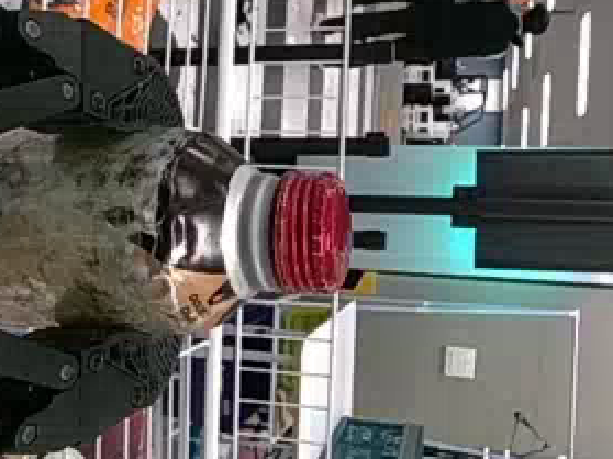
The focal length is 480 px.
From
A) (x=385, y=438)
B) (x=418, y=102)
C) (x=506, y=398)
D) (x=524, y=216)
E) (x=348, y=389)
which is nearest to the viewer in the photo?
(x=524, y=216)

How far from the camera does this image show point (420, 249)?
6.696ft

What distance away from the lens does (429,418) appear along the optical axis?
6.340 ft

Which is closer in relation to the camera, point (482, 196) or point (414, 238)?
point (482, 196)

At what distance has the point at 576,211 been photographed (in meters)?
1.13

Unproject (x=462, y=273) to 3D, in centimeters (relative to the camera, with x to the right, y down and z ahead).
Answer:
(66.9, 18.8, 197.8)

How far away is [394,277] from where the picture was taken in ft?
6.57

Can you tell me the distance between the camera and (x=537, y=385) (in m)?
1.78

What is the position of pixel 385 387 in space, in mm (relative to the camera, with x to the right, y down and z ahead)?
(341, 675, 2000)

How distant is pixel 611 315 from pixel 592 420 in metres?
0.43

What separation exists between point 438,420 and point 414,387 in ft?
0.54

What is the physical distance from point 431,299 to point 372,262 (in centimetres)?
31.0

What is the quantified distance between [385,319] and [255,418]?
25.99 inches

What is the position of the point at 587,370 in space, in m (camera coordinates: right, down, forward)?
(1.117, 0.560, 1.775)

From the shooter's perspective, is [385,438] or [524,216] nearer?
[524,216]

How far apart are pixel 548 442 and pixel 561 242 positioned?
102.0cm

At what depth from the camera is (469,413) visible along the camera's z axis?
6.161 feet

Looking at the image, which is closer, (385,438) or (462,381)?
(385,438)

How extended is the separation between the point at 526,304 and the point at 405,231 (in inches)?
22.95

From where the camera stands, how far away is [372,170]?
2135mm

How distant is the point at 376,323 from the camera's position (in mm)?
2020

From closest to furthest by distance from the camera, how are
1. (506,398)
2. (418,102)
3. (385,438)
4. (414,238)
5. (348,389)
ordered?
(385,438)
(348,389)
(506,398)
(414,238)
(418,102)

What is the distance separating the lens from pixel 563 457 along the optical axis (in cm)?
171.6
